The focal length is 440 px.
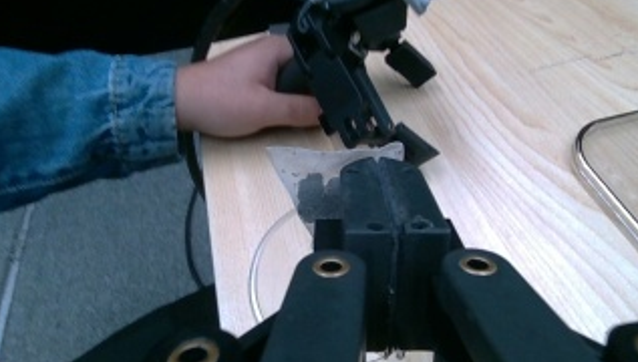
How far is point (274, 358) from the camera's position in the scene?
54 mm

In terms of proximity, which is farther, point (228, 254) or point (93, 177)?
point (93, 177)

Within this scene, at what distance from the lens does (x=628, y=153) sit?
0.300 metres

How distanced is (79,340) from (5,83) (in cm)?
87.0

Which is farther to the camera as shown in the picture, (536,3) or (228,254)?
(536,3)

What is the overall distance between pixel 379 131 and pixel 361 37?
0.061m

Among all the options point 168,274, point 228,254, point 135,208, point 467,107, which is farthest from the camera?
point 135,208

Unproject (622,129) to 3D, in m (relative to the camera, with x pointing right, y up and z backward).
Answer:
(0.228, 0.038, -0.315)

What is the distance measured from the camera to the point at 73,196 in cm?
125.5

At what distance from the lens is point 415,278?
0.266ft

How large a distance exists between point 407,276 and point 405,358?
168 millimetres

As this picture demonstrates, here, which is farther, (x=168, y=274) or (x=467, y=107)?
(x=168, y=274)

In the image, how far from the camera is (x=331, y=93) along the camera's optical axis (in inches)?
10.76

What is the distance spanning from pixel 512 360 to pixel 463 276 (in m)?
0.018

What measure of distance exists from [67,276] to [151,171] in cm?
34.8

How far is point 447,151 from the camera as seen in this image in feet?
1.049

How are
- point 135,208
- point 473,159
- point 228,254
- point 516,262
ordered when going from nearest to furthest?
point 516,262 < point 228,254 < point 473,159 < point 135,208

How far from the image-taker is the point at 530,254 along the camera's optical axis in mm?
259

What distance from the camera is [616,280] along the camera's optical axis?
242 millimetres

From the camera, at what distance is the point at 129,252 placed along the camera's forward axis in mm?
1111

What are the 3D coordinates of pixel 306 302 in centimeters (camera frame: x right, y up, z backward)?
(-0.2, -1.7, -6.4)

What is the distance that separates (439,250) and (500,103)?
305 mm

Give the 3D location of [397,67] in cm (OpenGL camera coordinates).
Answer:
(6.4, 9.3, -35.2)
